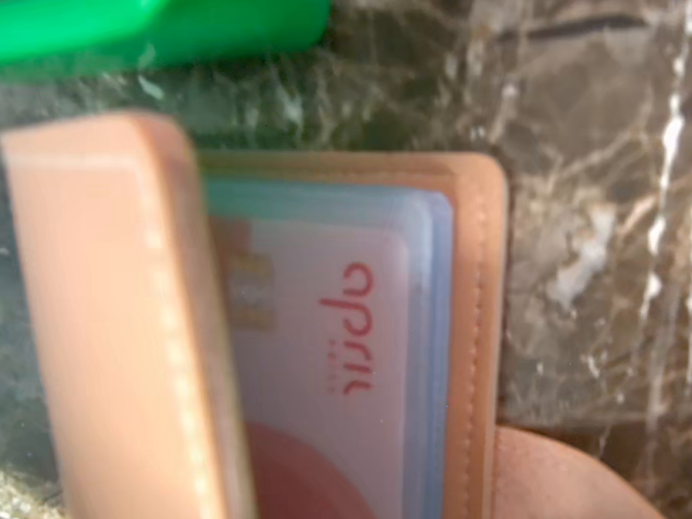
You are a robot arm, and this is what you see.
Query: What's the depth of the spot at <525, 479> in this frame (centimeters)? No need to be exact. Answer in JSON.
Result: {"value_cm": 8}
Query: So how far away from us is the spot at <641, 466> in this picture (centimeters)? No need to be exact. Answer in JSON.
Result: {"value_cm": 7}
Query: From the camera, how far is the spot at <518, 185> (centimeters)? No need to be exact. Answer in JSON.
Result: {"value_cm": 8}
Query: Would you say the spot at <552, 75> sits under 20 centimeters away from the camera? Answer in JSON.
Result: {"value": true}
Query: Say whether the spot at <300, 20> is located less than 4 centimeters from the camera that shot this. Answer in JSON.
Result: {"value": false}
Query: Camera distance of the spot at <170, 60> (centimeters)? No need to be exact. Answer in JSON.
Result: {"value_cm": 10}
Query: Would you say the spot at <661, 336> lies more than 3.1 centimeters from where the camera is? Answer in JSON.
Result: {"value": true}
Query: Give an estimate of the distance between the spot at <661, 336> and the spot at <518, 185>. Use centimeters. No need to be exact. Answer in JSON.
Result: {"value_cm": 3}
